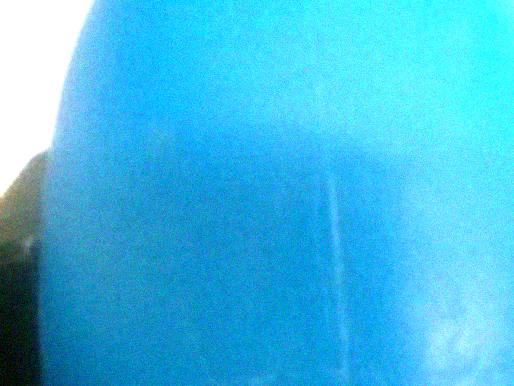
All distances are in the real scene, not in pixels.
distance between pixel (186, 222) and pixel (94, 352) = 1.6 cm.
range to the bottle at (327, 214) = 6.5 cm.
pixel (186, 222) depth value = 6.6 cm.
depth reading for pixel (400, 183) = 6.6 cm.
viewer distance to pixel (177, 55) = 7.1 cm.
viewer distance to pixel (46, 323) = 7.4 cm.
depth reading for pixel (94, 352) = 6.8 cm.
